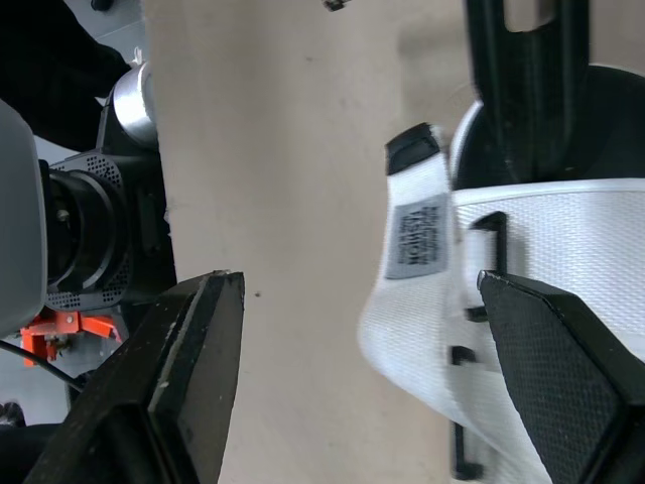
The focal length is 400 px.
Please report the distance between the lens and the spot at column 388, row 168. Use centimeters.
16.0 centimeters
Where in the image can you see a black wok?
I can't tell, because I don't see any black wok.
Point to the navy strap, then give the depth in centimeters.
No navy strap in view, so I can't say.
